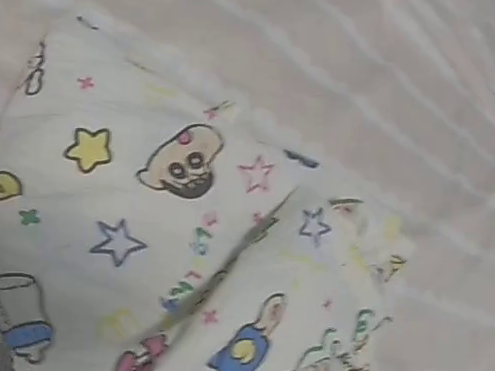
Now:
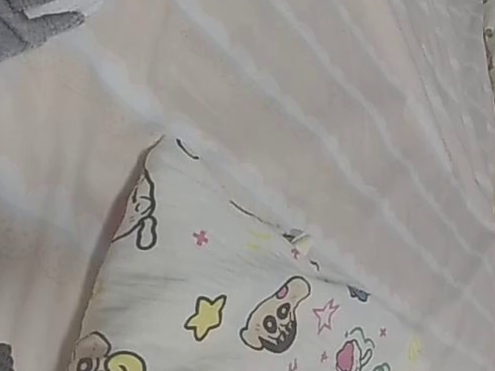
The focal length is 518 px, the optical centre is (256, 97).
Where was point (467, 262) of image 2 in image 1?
[490, 171]
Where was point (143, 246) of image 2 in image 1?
[30, 92]
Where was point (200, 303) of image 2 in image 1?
[79, 134]
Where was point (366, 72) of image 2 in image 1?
out of view
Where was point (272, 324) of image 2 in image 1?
[180, 171]
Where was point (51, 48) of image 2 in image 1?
out of view
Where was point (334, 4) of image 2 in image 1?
out of view
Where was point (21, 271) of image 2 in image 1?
out of view
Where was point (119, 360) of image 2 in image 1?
out of view
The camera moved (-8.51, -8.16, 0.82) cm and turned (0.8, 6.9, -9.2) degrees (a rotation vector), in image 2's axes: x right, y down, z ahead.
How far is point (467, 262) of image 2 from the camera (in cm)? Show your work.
Match in image 1: (490, 171)
Lens distortion: too large to triangulate
Estimated depth: about 69.1 cm
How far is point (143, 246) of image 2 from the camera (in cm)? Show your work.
Match in image 1: (30, 92)
Lens distortion: too large to triangulate
Estimated depth: about 21.4 cm
